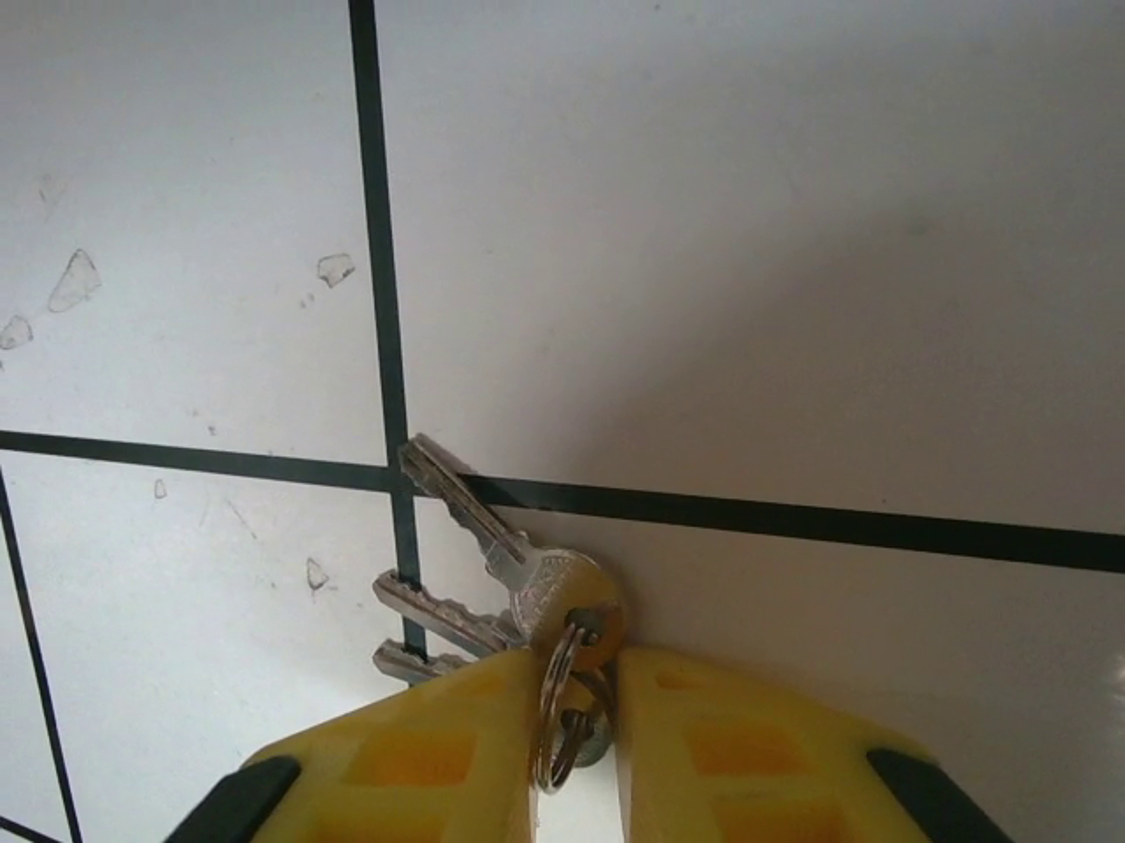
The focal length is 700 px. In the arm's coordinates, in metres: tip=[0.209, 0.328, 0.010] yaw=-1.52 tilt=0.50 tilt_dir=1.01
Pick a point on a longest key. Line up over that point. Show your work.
Longest key: pixel (466, 503)
Going straight down, the gripper lands at: (577, 684)
Offset right in the picture ~ -0.016 m
Offset up in the picture ~ 0.024 m
Picture right, in the arm's axes = (cos(yaw), sin(yaw)) = (cos(-1.52), sin(-1.52)) = (0.051, -0.999)
Picture up, in the arm's axes = (-sin(yaw), cos(yaw)) = (0.999, 0.051)
Move = offset right * picture right + offset up * picture up = -0.016 * (0.051, -0.999) + 0.024 * (0.999, 0.051) = (0.023, 0.017) m
New position = tip + move = (0.209, 0.328) + (0.023, 0.017) = (0.232, 0.345) m
Distance to move = sqrt(0.023**2 + 0.017**2) = 0.029 m
Lined up before moving (within 0.02 m)? 0.029 >= 0.02, so no
